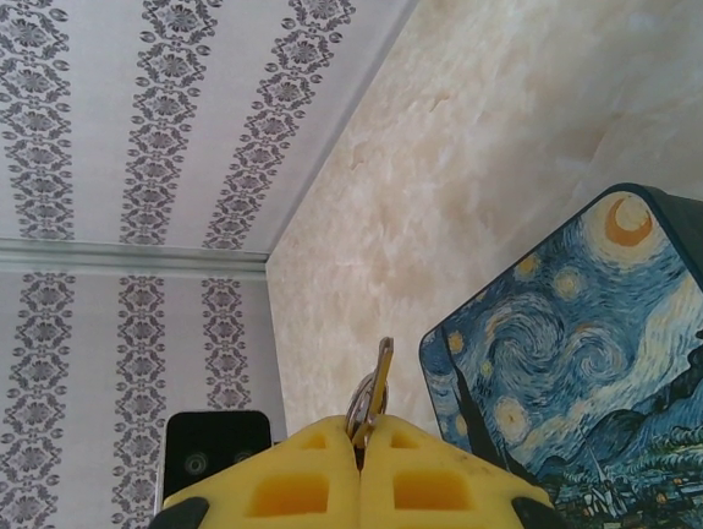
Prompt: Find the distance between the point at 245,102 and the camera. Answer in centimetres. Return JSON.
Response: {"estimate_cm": 59.5}

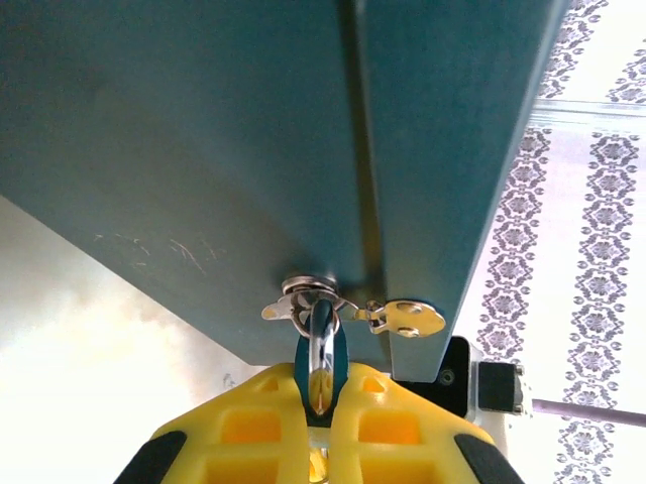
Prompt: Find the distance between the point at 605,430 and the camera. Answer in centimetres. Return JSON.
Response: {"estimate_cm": 57.4}

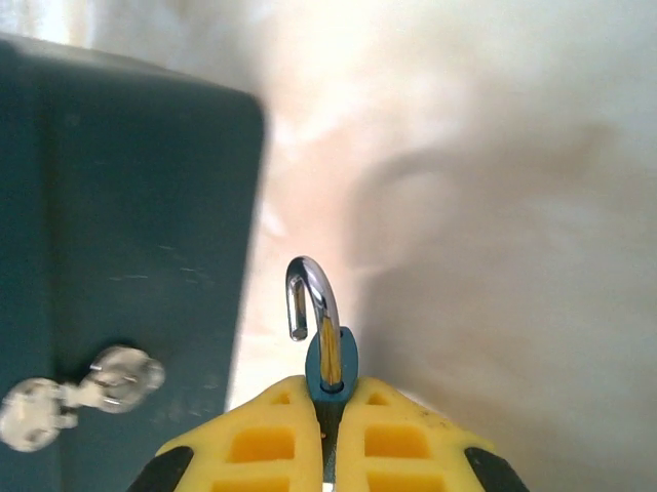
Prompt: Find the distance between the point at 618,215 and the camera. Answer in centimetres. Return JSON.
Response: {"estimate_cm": 6.4}

